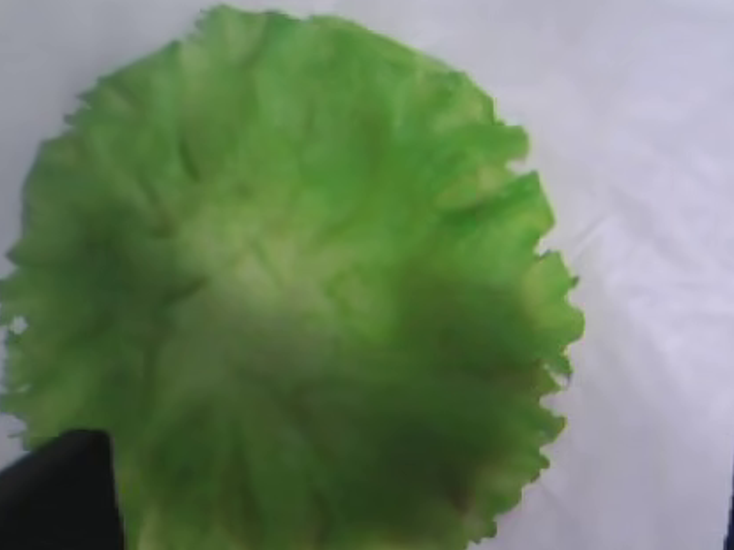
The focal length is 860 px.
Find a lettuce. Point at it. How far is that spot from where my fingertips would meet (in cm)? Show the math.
Where the fingertips would meet: at (429, 535), depth ≈ 11.9 cm
Lettuce: at (285, 297), depth ≈ 16.9 cm
Forward = object depth − fingertip depth = 16.9 − 11.9 = 5.0 cm
Right of the fingertips ≈ -2.8 cm
Down from the fingertips ≈ -3.3 cm
Straight-line distance = √(forward² + right² + down²) = √(5.0² + (-2.8)² + (-3.3)²) = 6.6 cm
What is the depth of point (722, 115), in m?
0.180
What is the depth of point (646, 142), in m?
0.182
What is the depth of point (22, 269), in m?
0.175
